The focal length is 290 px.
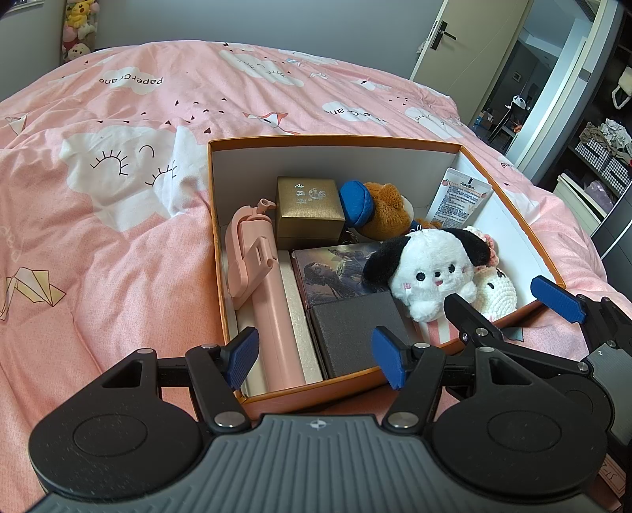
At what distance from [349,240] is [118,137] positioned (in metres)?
0.34

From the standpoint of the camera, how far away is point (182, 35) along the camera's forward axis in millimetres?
1364

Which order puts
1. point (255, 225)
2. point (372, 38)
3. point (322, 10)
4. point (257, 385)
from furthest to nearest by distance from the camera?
point (372, 38)
point (322, 10)
point (255, 225)
point (257, 385)

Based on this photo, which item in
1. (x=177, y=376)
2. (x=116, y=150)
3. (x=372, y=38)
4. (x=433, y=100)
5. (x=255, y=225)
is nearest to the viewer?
(x=177, y=376)

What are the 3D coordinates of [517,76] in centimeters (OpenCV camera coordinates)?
(411.7, -385.1, 405.7)

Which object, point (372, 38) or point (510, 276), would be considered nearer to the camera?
point (510, 276)

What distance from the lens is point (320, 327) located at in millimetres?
224

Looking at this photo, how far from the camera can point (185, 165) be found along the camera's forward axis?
316 mm

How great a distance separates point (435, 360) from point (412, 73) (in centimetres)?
236.1

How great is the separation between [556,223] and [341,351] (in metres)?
0.44

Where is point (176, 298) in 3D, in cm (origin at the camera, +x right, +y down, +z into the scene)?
(-11.8, 2.9, 22.9)

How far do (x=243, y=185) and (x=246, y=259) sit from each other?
0.09 metres

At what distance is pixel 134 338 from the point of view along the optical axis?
7.61 inches

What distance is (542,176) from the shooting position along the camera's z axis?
1606 millimetres

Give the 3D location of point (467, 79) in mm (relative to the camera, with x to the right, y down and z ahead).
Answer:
(1238, -1514, 1838)

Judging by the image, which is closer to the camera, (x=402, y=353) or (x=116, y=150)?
(x=402, y=353)

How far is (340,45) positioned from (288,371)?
2.19 m

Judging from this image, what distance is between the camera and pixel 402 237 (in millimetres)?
249

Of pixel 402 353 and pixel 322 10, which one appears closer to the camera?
pixel 402 353

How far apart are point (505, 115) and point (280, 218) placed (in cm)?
530.9

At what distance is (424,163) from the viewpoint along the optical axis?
331mm

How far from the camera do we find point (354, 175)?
31.7 cm

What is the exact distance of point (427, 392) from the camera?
0.07m
